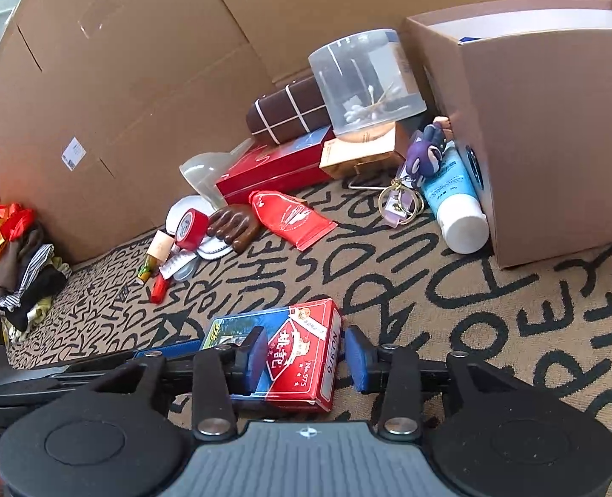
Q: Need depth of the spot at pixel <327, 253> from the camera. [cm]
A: Depth: 23.9cm.
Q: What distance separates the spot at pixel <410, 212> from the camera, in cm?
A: Depth: 22.2cm.
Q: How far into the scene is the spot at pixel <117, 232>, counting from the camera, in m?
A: About 0.589m.
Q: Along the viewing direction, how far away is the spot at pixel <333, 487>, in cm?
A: Maybe 4.1cm.
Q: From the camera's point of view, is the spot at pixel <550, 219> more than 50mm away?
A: yep
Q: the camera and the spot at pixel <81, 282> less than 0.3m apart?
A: nope
